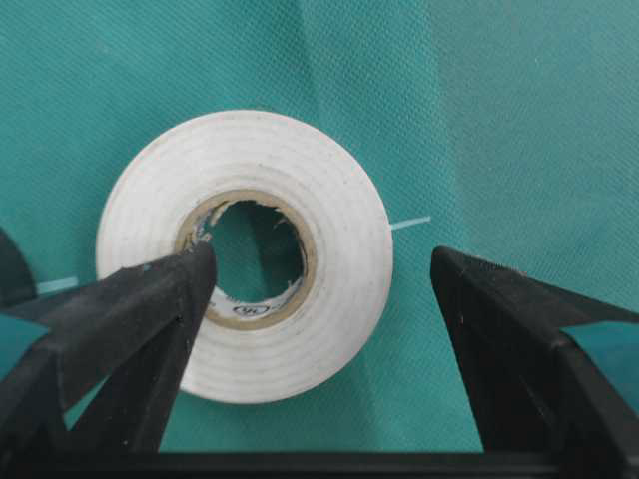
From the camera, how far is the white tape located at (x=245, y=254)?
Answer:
Depth: 182 millimetres.
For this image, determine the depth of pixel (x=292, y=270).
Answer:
Its depth is about 181 millimetres.
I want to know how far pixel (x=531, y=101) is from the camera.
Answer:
Approximately 185 millimetres.
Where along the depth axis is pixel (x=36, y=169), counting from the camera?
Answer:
Depth: 184 millimetres.
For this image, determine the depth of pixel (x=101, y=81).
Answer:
That's 181 millimetres.
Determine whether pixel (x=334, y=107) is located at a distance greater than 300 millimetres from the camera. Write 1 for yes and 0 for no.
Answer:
0
